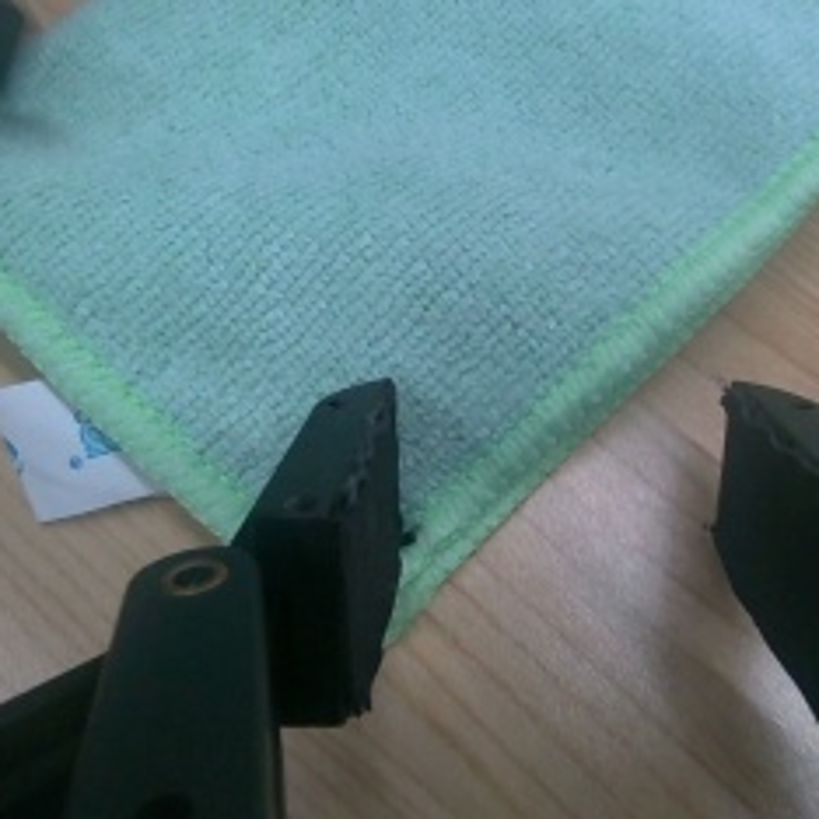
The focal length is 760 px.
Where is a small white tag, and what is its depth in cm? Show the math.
Position in the image: (78, 477)
Edge pixels: (51, 391), (97, 505)
Size in the image = √((97 − 51)² + (505 − 391)²) = 123 px
Actual size ≈ 1.8 cm
Depth = focal length × actual size ÷ size in the image = 760 × 1.8 ÷ 123 = 11.1 cm
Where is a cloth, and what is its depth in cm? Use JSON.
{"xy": [299, 187], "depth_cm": 11.4}
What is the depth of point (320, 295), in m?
0.104
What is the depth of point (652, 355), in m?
0.103
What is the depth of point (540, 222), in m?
0.108
